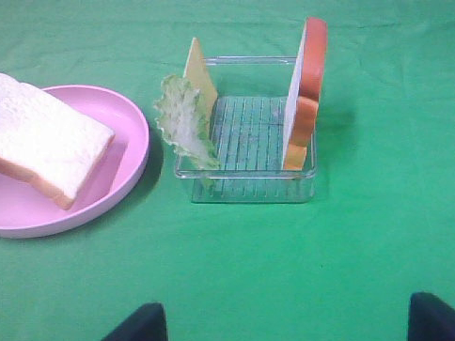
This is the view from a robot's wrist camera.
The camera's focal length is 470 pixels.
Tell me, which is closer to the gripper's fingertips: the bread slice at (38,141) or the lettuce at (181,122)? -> the lettuce
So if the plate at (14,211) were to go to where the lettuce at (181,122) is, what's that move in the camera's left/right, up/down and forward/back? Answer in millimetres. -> right 159 mm, up 84 mm, back 9 mm
